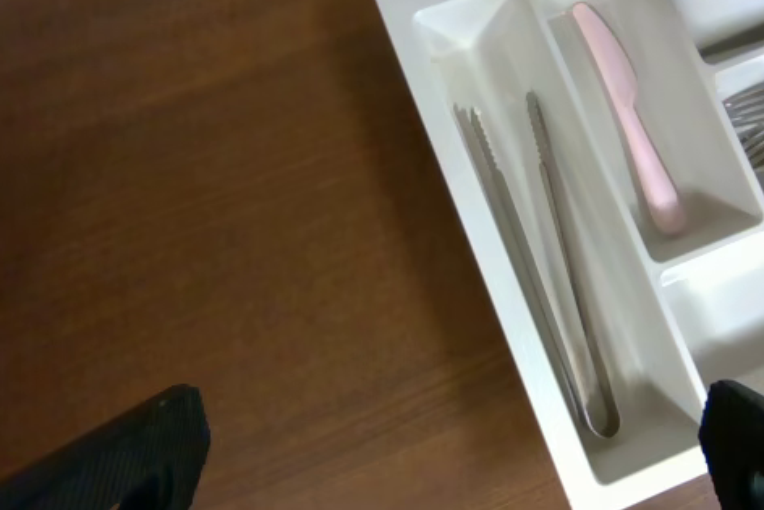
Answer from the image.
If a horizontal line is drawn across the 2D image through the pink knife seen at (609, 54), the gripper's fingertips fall below it.
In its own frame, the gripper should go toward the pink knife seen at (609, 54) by 0.11 m to the right and 0.02 m up.
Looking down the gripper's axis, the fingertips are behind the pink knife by 0.32 m.
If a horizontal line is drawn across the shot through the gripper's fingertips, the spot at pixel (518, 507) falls below it.
